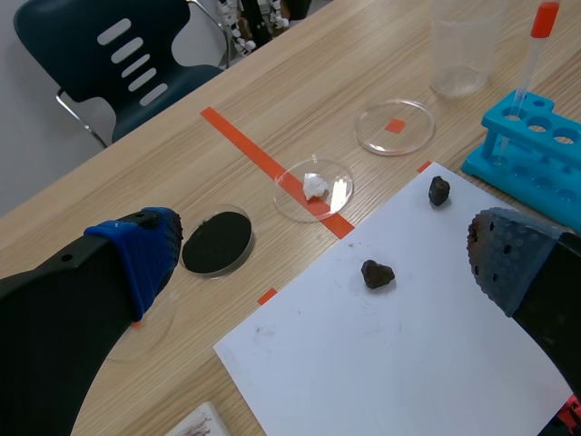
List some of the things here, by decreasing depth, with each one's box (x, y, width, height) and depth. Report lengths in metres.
1. dark blue chair: [15, 0, 215, 147]; 1.080 m
2. petri dish: [356, 99, 79, 56]; 0.437 m
3. petri dish: [274, 154, 80, 69]; 0.414 m
4. black powder: [182, 212, 69, 61]; 0.398 m
5. white chunk: [303, 173, 25, 28]; 0.396 m
6. clear plastic cup: [431, 0, 76, 97]; 0.375 m
7. petri dish: [107, 287, 70, 75]; 0.354 m
8. dark brown rock: [428, 176, 22, 30]; 0.348 m
9. blue test tube rack: [462, 92, 119, 140]; 0.343 m
10. dark brown rock: [361, 260, 34, 29]; 0.315 m
11. white paper sheet: [214, 164, 357, 272]; 0.301 m

